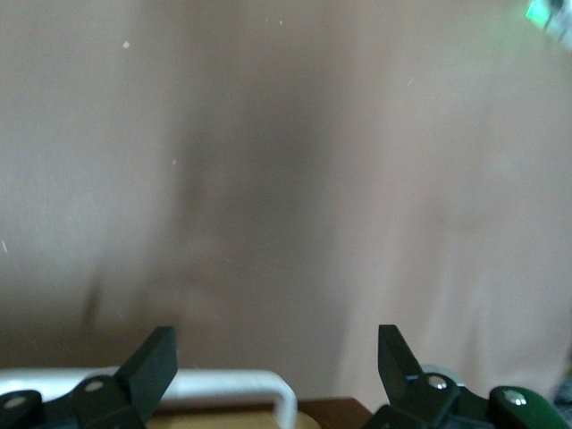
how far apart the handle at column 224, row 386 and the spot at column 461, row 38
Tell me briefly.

Around 491 mm, point to point.

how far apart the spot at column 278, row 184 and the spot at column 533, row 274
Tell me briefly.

Around 463 mm, point to point.

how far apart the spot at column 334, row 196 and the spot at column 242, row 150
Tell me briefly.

Around 116 mm, point to point.

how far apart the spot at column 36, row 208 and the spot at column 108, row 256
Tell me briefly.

Around 66 mm, point to point.

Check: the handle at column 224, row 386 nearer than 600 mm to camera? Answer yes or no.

yes

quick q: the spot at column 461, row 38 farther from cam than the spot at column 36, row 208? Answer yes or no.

yes

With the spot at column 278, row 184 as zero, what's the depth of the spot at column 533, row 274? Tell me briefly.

190 mm farther.

